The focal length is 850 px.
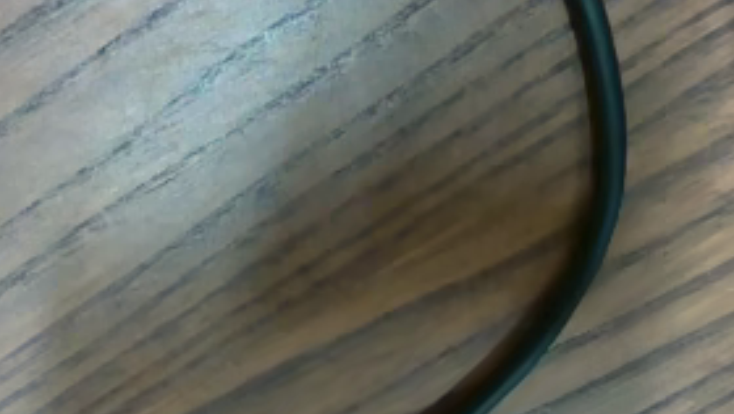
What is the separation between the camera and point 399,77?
0.136 metres

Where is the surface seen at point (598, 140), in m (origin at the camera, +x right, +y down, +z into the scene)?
(0.037, -0.010, 0.134)

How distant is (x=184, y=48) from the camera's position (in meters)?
0.135

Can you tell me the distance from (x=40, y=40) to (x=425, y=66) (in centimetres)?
5.9

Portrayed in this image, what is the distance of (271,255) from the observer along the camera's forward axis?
0.454ft

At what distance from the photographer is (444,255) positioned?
0.138m

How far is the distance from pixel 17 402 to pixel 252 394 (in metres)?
0.039

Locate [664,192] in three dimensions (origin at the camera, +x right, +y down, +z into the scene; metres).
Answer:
(0.049, -0.002, 0.137)

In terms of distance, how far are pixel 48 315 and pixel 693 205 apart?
0.107 m

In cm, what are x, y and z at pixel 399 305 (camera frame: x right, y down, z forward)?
(0.5, 1.6, 13.9)

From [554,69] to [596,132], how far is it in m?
0.012

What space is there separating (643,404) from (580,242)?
0.031 meters

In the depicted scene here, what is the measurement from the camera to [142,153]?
0.137 m

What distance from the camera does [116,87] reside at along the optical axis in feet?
0.446

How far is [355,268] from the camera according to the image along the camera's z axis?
13.8 centimetres

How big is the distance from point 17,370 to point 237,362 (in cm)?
3.6

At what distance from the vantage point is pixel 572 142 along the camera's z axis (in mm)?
137

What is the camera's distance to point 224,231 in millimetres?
138
